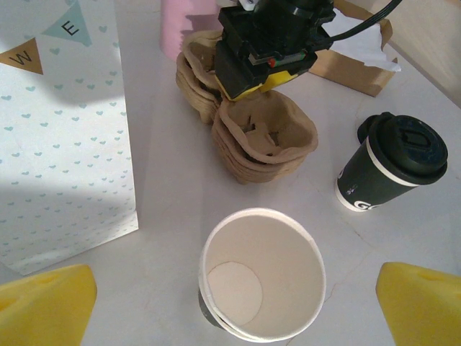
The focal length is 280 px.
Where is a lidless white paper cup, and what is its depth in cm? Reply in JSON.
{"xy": [277, 249], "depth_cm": 24.1}
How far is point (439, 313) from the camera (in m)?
0.067
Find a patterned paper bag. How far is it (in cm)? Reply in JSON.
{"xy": [65, 138], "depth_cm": 15.5}
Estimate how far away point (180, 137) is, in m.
0.389
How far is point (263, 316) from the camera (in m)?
0.254
